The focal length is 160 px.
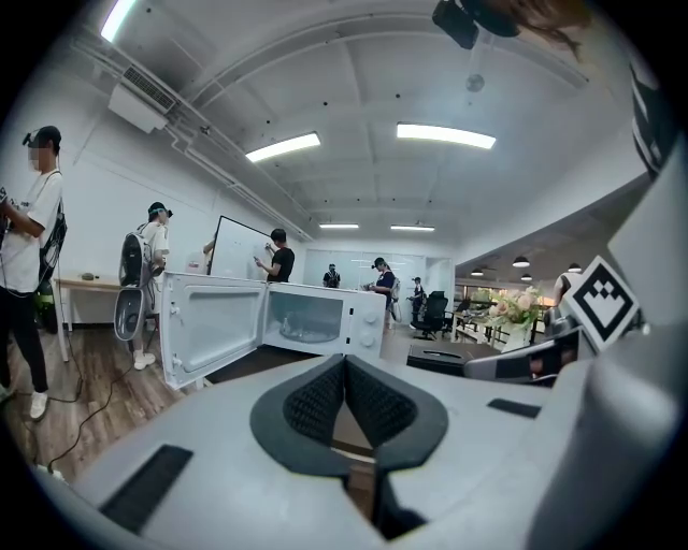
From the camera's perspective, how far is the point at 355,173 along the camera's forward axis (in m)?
3.684

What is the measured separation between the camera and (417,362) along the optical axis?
0.397 meters

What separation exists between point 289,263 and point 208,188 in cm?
251.1

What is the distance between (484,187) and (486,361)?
504.9 cm

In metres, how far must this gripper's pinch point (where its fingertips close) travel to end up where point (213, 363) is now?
0.443

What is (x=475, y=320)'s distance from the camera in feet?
6.425

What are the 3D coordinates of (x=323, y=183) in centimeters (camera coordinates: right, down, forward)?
(-59.7, -260.7, 421.6)

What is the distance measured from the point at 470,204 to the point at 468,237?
1.027 meters

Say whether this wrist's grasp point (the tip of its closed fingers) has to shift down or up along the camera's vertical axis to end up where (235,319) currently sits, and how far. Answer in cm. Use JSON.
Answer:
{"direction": "down", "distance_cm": 8.3}

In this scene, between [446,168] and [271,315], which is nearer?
[271,315]

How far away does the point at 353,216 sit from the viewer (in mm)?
5758

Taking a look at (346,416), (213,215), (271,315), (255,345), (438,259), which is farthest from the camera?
(438,259)

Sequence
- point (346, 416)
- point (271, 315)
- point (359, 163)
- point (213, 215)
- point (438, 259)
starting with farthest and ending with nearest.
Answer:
1. point (438, 259)
2. point (359, 163)
3. point (213, 215)
4. point (271, 315)
5. point (346, 416)

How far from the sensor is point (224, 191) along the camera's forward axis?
2822mm

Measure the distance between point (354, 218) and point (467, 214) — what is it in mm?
3890

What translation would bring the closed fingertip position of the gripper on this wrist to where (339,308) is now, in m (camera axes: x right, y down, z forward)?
(-0.028, 0.079, 0.515)

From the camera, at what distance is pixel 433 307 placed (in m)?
3.144

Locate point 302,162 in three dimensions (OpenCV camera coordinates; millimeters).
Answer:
(-1004, -2722, 3406)

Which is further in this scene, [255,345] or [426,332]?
[426,332]

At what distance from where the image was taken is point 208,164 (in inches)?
79.27

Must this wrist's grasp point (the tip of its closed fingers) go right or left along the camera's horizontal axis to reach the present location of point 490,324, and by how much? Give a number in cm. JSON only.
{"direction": "right", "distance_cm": 197.8}

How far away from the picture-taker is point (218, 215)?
282.2 cm

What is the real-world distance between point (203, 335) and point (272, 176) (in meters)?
4.957

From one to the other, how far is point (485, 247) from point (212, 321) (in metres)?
5.056

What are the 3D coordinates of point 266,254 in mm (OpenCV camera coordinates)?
(-1304, -351, 2547)

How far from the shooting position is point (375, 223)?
19.062ft

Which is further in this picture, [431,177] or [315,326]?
[431,177]
